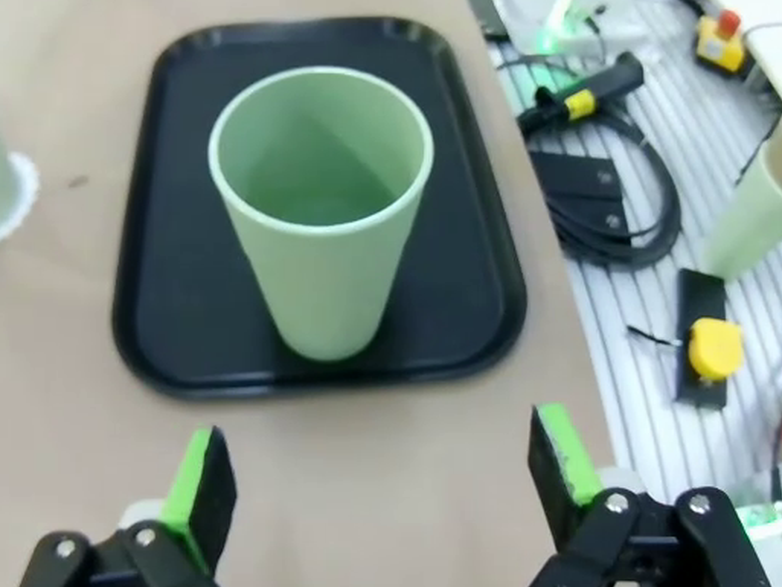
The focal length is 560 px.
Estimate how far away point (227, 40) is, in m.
0.481
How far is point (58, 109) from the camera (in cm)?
44.3
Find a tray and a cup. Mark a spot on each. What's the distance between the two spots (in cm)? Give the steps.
Tray: at (195, 336), depth ≈ 33.4 cm
Cup: at (762, 215), depth ≈ 42.8 cm
Difference in the image plane ≈ 49.7 cm
Depth difference = 42.8 − 33.4 = 9.4 cm
Straight-line distance = √(difference in the image plane² + depth difference²) = √(49.7² + 9.4²) = 50.6 cm
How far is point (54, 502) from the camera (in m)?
0.273
